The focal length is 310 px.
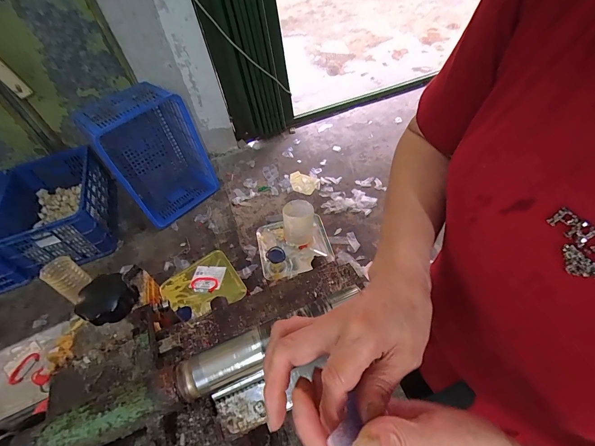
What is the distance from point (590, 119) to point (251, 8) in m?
2.47

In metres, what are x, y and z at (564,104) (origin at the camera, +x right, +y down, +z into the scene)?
(0.145, -0.065, 0.169)

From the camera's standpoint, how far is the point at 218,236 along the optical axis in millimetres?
1589

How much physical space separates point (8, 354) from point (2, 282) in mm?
747

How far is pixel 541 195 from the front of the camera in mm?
176

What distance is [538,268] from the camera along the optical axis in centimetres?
18.3

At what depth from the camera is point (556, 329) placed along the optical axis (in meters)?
0.18

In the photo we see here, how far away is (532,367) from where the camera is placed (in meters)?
0.20

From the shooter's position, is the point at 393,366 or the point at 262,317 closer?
the point at 393,366

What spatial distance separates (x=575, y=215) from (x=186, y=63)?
184.8cm

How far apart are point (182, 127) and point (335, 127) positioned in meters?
1.11

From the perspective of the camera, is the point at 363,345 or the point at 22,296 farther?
the point at 22,296

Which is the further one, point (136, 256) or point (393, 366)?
point (136, 256)

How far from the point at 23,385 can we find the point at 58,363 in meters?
0.24

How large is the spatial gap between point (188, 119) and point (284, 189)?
0.63 metres

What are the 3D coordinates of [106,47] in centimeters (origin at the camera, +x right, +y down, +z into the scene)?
(-88.5, -81.4, 144.0)

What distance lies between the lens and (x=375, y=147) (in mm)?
2039

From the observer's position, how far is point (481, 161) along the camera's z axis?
21.0cm

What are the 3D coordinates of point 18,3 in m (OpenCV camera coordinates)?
(-1.085, -0.855, 1.206)

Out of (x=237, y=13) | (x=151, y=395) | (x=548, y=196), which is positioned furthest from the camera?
(x=237, y=13)

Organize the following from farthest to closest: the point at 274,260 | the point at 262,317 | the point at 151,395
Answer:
1. the point at 274,260
2. the point at 262,317
3. the point at 151,395

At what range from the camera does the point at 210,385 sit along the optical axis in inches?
10.48

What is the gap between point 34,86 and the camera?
1425mm
